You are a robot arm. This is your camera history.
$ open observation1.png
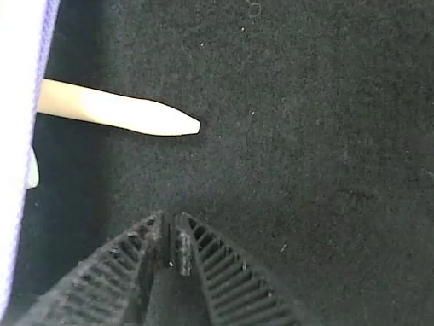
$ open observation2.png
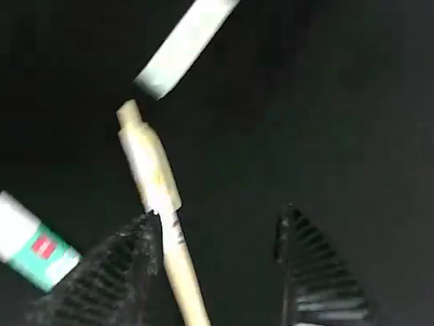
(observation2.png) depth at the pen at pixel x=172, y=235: 214mm.
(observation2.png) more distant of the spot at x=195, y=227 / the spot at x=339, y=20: The spot at x=339, y=20.
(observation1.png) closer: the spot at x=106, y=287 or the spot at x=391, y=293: The spot at x=106, y=287.
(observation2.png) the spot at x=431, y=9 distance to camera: 313mm.
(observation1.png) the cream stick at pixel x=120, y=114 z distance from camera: 153mm.
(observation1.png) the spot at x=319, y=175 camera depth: 172mm.
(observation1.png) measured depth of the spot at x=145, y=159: 164mm.
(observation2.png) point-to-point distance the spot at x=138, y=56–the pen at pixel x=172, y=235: 101mm.
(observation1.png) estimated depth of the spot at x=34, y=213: 155mm.
